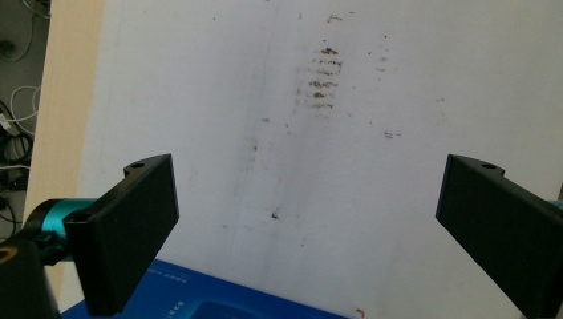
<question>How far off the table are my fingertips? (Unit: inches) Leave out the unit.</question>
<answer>7.5</answer>
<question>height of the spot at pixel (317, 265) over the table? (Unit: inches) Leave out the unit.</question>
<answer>0.0</answer>
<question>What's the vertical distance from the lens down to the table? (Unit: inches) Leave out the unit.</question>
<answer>11.9</answer>
